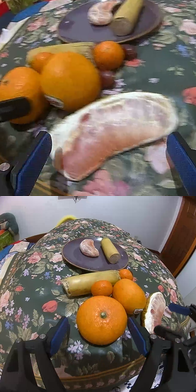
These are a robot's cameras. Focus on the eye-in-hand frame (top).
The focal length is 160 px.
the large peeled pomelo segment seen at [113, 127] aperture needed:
5 centimetres.
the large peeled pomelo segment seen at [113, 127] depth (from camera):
13 centimetres.
